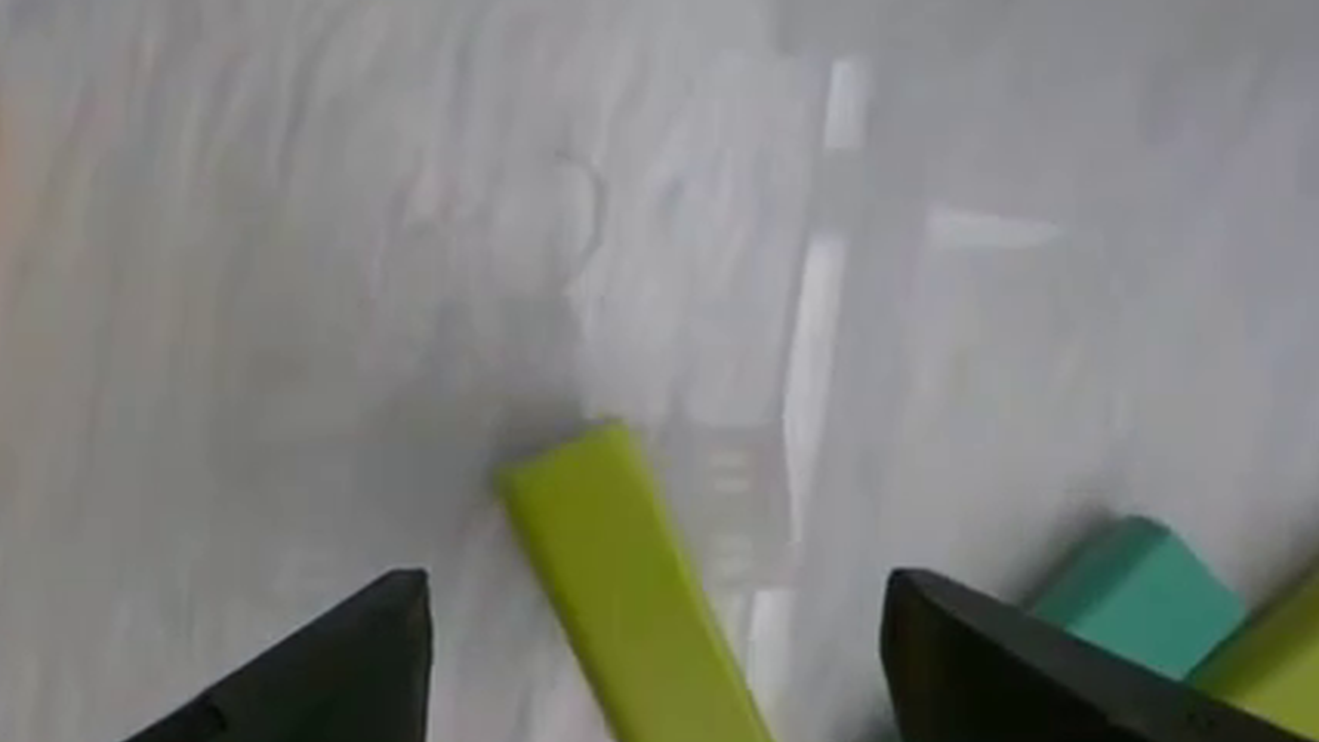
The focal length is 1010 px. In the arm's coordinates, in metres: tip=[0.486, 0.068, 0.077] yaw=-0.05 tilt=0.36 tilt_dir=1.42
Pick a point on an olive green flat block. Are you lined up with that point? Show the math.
Olive green flat block: at (645, 635)
Going straight down, the gripper lands at: (596, 566)
Error right in the picture ≈ 0.009 m
Error up in the picture ≈ -0.013 m
Picture right, in the arm's axes = (cos(yaw), sin(yaw)) = (cos(-0.05), sin(-0.05)) = (0.999, -0.050)
Picture up, in the arm's axes = (-sin(yaw), cos(yaw)) = (0.050, 0.999)
Move = error right × picture right + error up × picture up = 0.009 × (0.999, -0.050) + (-0.013) × (0.050, 0.999) = (0.008, -0.013) m
Goal = tip + move = (0.486, 0.068) + (0.008, -0.013) = (0.494, 0.055) m
Distance to move = √(0.008² + (-0.013)²) = 0.015 m
Lined up (within 0.02 m)? 0.015 < 0.02, so yes
